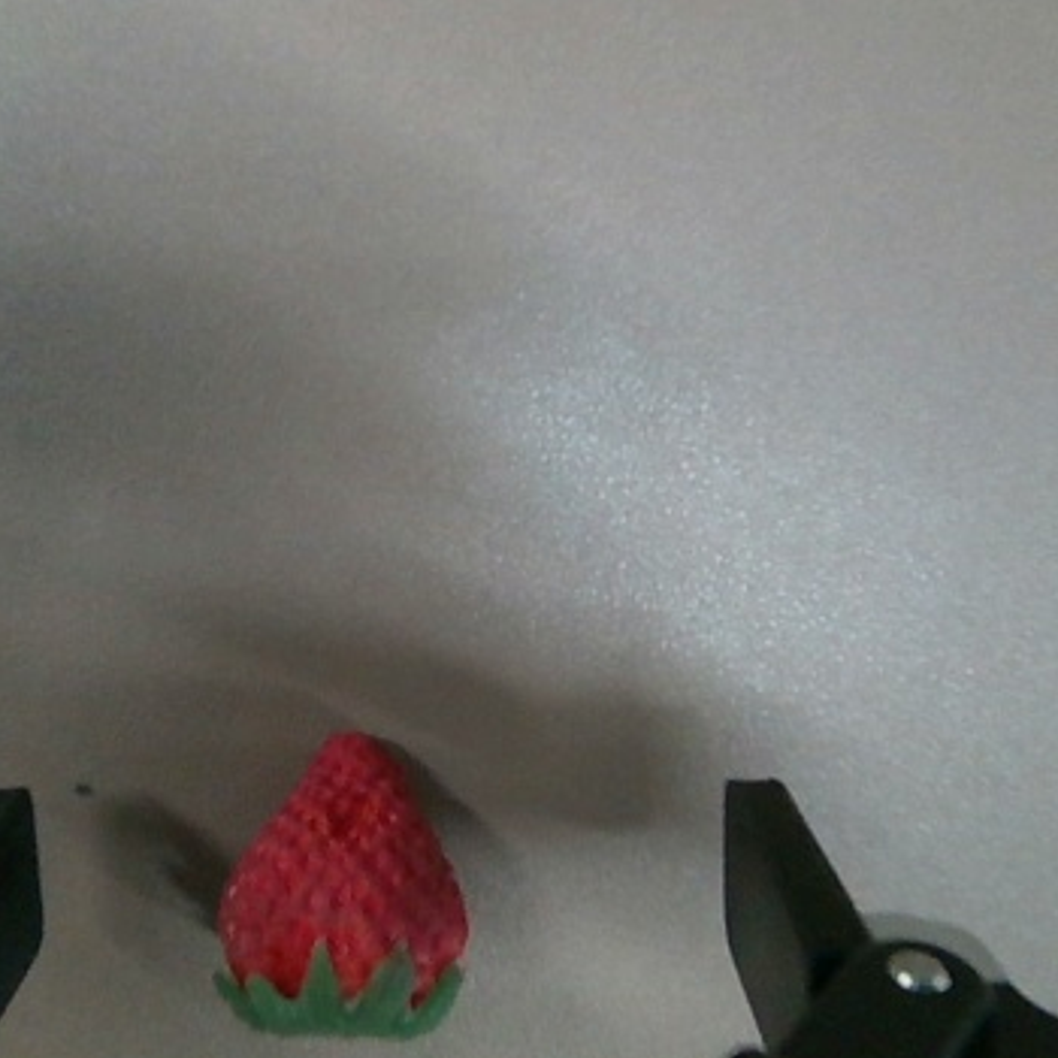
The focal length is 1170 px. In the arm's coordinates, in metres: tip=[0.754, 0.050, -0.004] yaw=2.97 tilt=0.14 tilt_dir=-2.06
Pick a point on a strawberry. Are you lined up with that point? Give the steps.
Strawberry: pixel (343, 914)
Going straight down, the gripper lands at: (383, 808)
Error right in the picture ≈ -0.004 m
Error up in the picture ≈ -0.005 m
Picture right, in the arm's axes = (cos(yaw), sin(yaw)) = (cos(2.97), sin(2.97)) = (-0.985, 0.171)
Picture up, in the arm's axes = (-sin(yaw), cos(yaw)) = (-0.171, -0.985)
Move = error right · picture right + error up · picture up = -0.004 · (-0.985, 0.171) + (-0.005) · (-0.171, -0.985) = (0.005, 0.004) m
Target = tip + move = (0.754, 0.050) + (0.005, 0.004) = (0.759, 0.054) m
Distance to move = √(0.005² + 0.004²) = 0.006 m
Lined up (within 0.02 m)? 0.006 < 0.02, so yes
